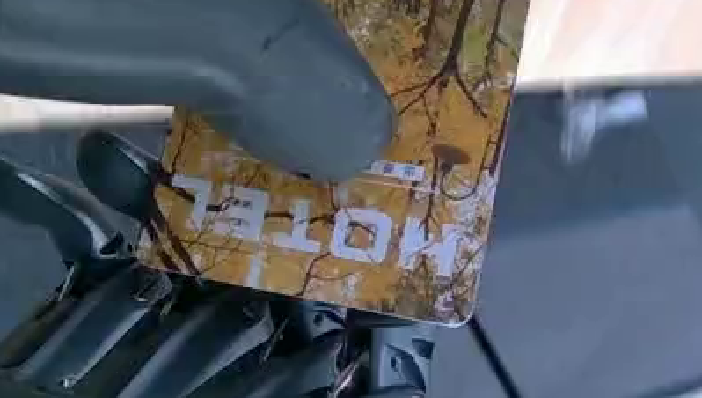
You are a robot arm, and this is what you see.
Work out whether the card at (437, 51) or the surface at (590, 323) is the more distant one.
surface at (590, 323)
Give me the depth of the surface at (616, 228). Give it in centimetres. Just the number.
206.4
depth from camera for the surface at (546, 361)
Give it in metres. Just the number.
2.494
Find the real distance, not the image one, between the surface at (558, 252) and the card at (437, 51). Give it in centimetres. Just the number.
199.5
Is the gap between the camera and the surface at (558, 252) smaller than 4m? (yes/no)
Yes
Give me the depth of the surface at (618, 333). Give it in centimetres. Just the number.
254.3
